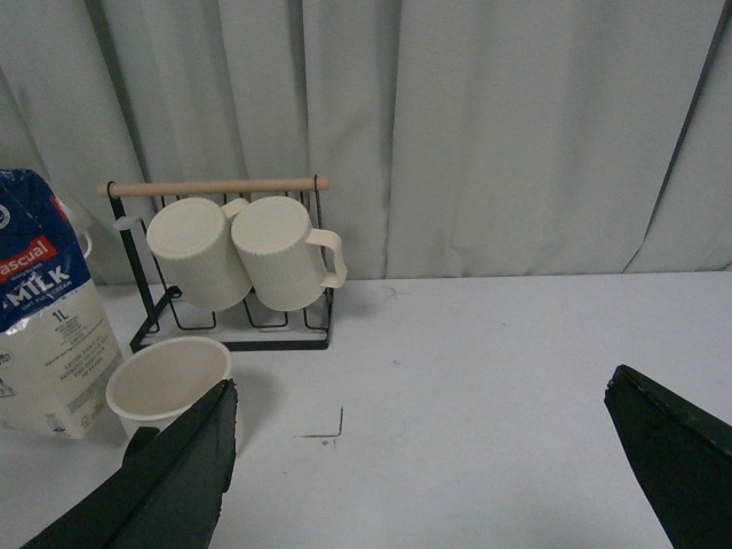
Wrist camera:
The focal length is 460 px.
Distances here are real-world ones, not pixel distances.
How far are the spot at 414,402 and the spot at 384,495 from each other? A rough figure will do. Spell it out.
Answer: eleven centimetres
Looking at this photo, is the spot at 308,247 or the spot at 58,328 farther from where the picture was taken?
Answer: the spot at 308,247
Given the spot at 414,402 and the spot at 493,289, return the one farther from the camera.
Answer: the spot at 493,289
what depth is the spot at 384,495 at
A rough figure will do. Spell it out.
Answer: thirty-six centimetres
